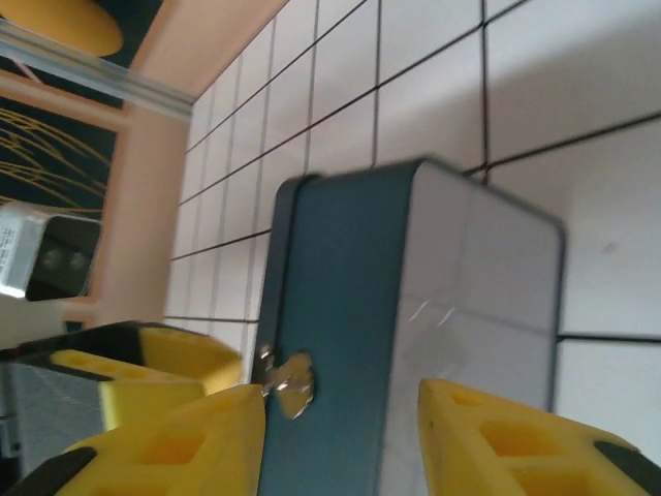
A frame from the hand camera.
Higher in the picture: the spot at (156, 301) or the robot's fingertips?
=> the spot at (156, 301)
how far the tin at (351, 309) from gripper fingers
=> around 4.9 cm
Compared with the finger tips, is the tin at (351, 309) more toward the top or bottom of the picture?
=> top
